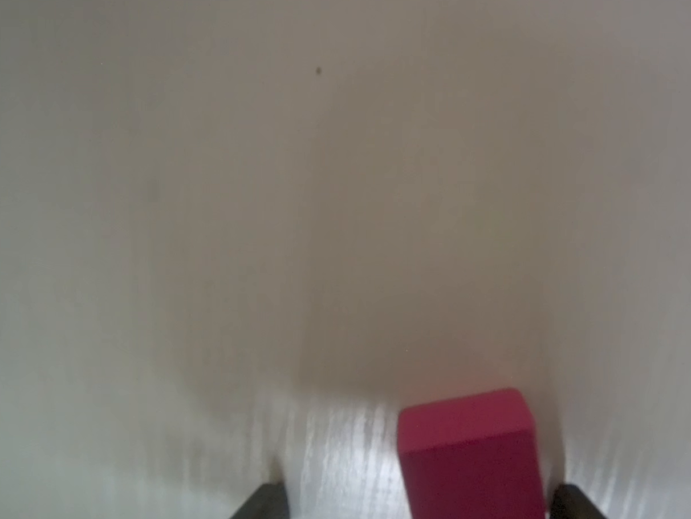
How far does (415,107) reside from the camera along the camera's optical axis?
7.4cm

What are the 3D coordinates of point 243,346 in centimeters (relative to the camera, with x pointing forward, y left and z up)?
(9.1, 2.2, -1.9)

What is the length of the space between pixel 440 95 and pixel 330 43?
0.072 ft

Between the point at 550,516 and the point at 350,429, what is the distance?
54 mm

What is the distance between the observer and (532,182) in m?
0.072

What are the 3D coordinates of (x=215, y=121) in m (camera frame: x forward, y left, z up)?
(0.081, 0.024, 0.024)

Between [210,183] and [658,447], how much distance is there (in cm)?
11.7

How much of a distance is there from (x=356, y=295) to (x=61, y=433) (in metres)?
0.078

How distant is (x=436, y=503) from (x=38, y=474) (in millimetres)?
99

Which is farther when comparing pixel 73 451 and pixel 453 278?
pixel 73 451

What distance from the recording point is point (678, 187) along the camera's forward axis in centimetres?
6.7

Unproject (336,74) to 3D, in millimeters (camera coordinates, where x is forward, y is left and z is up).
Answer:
(75, 1, 32)

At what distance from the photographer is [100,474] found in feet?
0.344

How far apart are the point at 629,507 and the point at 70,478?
5.58 inches

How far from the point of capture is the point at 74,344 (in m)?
0.098

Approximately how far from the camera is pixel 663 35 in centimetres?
6.3

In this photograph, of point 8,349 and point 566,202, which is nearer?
point 566,202

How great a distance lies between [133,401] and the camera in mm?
99

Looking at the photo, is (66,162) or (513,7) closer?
(513,7)

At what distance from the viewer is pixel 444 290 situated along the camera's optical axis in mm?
80

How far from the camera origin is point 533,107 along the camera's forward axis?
0.070 meters
